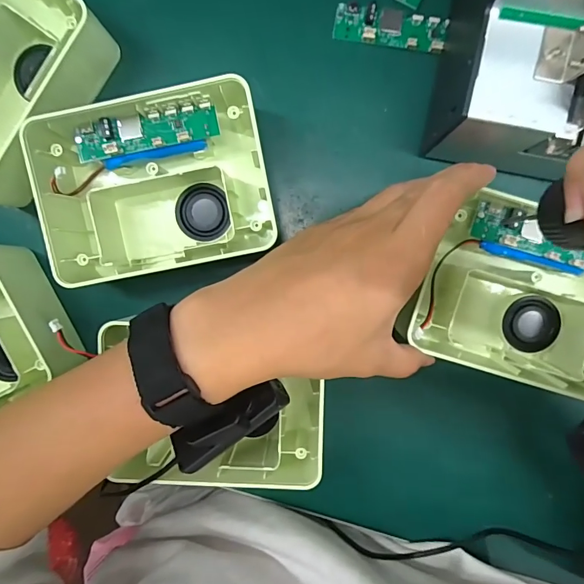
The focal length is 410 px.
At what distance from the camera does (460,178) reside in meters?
0.200

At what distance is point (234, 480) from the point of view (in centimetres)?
27.1

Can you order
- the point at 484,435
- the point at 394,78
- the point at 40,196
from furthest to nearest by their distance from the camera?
the point at 484,435, the point at 394,78, the point at 40,196

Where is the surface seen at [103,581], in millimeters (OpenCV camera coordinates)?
(-155, 238, 337)

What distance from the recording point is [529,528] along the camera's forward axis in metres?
0.296

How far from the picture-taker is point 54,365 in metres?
0.267

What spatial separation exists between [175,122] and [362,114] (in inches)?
4.96

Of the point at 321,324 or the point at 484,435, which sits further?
the point at 484,435

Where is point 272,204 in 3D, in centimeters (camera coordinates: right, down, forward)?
(-1.4, -6.4, 29.6)

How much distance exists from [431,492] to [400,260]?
21.4cm

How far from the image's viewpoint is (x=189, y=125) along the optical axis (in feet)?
0.847

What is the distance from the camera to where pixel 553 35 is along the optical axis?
198 millimetres

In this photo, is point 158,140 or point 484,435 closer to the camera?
point 158,140

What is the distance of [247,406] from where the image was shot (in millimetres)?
222

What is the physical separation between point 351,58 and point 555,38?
0.124m

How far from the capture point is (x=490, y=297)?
0.287m

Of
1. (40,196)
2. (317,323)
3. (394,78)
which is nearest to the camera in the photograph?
(317,323)

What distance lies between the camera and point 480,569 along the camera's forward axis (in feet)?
0.933

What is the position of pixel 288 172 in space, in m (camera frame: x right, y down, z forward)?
(-0.002, -0.085, 0.289)

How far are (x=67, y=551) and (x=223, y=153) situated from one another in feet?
2.708

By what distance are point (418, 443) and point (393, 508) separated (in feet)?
0.169

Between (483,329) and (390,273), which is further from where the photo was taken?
(483,329)
